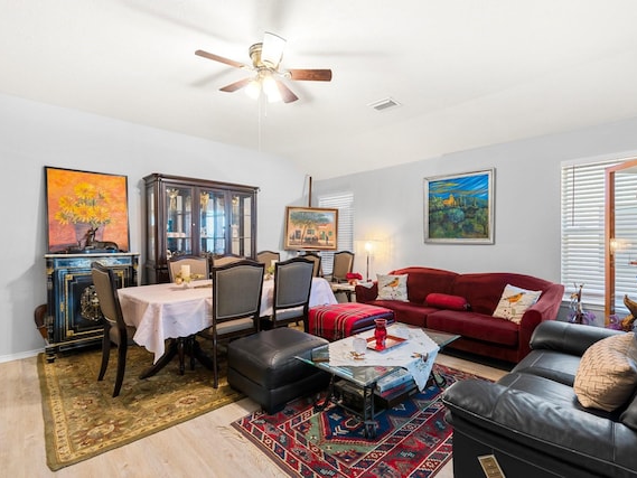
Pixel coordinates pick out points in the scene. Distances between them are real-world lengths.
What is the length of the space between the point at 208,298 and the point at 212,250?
199cm

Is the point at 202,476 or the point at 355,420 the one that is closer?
the point at 202,476

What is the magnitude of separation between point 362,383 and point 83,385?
2.51 metres

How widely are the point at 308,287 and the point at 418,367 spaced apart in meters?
1.59

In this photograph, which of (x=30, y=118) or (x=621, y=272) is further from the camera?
(x=30, y=118)

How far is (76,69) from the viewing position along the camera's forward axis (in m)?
3.01

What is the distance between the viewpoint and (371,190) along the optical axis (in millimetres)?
5477

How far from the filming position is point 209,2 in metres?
2.12

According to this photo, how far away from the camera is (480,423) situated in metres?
1.37

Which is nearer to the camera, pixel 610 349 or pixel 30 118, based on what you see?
pixel 610 349

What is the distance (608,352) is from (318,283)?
2.81 m

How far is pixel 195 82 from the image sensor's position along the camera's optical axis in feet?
10.6

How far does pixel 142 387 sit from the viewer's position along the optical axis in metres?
2.87

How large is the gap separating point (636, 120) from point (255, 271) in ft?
13.0

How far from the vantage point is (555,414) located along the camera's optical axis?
1253 mm

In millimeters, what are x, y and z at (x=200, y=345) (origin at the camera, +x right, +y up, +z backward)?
(-1390, -1263, -3947)

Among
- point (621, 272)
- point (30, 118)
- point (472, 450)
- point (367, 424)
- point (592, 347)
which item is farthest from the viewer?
point (30, 118)

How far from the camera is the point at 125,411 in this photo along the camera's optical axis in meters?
2.47

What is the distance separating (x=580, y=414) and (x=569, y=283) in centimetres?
296

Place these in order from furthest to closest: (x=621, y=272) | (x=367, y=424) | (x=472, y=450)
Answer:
(x=621, y=272)
(x=367, y=424)
(x=472, y=450)

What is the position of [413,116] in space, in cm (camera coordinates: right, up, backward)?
(117, 149, -399)

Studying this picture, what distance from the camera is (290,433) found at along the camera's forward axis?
2.16 metres

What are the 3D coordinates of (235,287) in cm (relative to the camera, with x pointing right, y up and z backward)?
(-72, -42, -290)
